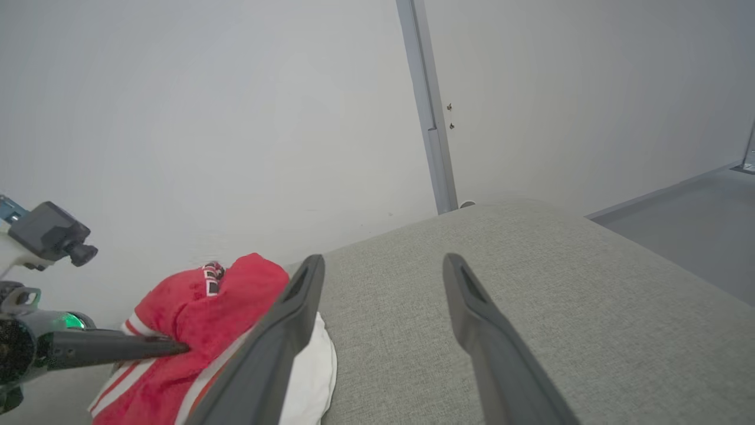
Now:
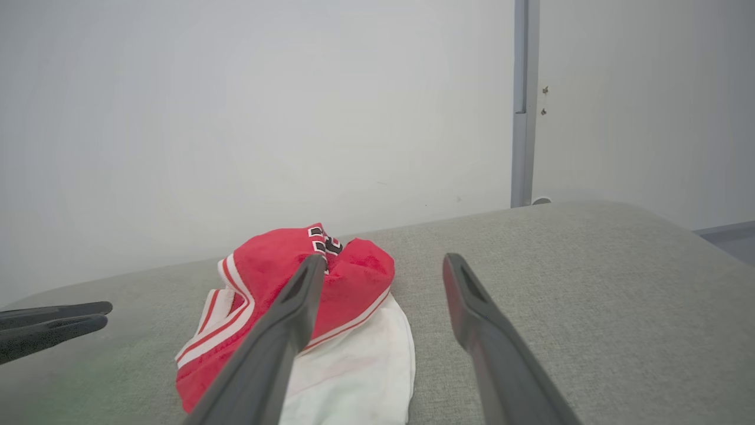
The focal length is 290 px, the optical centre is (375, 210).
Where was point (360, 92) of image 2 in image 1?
[279, 129]
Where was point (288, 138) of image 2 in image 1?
[213, 181]
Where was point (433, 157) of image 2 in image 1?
[359, 179]
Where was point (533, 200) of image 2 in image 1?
[460, 205]
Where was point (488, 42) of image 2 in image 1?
[390, 72]
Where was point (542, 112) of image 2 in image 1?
[451, 126]
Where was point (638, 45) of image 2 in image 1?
[521, 59]
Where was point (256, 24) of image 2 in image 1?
[164, 77]
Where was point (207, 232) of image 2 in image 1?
[142, 287]
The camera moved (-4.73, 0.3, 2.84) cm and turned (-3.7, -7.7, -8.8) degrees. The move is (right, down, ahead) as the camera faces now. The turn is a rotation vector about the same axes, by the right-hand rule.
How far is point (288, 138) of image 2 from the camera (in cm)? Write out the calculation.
Match in image 1: (213, 181)
Lens distortion: small
Without the rotation = (213, 181) rotated by (3.7, 7.7, 8.8) degrees = (267, 144)
Disparity in x = 267 − 288 = -21 px
Pixels from centre = 267 − 375 = -108 px
Depth = (focal length × move right − pixels from centre × move ahead) / disparity = (290 × (-4.73) − (-108) × 2.84) / (-21) = (-1371.7 − (-306.72)) / (-21) = -1064.98 / (-21) = 50.7 cm
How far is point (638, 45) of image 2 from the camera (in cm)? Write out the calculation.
Match in image 1: (521, 59)
Lens distortion: too large to triangulate
Estimated depth ≈ 47.9 cm
